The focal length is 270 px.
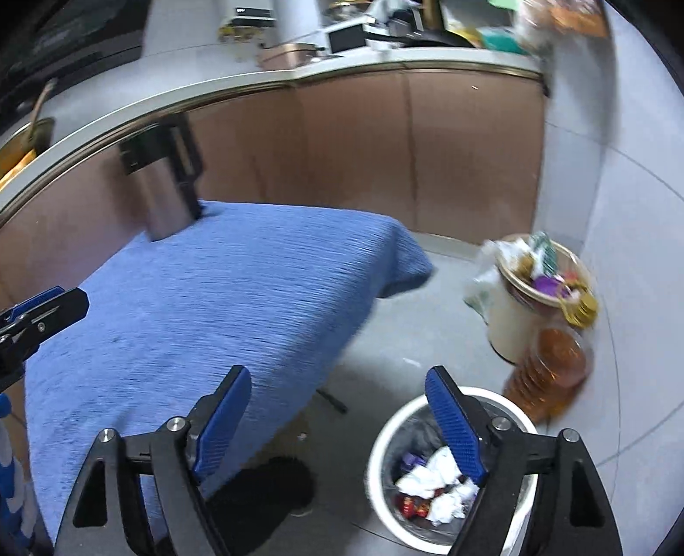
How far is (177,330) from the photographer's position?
239mm

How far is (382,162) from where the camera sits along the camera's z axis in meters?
0.939

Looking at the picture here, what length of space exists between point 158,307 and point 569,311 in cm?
64.7

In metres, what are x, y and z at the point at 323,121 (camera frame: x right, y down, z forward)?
(-0.071, -0.626, 0.944)

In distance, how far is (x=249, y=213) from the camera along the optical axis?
18.40 inches

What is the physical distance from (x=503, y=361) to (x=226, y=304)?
28.38 inches

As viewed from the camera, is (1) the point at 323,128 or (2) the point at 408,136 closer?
(2) the point at 408,136

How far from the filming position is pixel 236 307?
0.830 ft

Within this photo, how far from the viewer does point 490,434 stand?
64 millimetres

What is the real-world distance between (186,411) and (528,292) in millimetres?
598

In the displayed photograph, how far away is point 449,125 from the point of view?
0.728 metres

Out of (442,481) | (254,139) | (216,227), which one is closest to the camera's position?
(442,481)

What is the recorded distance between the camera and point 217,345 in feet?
0.701

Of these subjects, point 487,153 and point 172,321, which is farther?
point 487,153

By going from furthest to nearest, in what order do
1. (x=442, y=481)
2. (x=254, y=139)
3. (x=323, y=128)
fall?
(x=323, y=128) → (x=254, y=139) → (x=442, y=481)

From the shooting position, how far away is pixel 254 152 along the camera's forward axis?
0.835 meters

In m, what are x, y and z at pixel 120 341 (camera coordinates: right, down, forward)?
(-0.272, 0.071, 0.239)

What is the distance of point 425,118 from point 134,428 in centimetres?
100.2

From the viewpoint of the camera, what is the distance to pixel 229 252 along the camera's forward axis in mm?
355

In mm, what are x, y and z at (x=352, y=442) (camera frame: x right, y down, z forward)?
(25, 375, 532)

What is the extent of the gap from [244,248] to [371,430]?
0.488m

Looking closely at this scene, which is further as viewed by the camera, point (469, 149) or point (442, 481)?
point (469, 149)

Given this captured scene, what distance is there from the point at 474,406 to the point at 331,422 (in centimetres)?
59.0
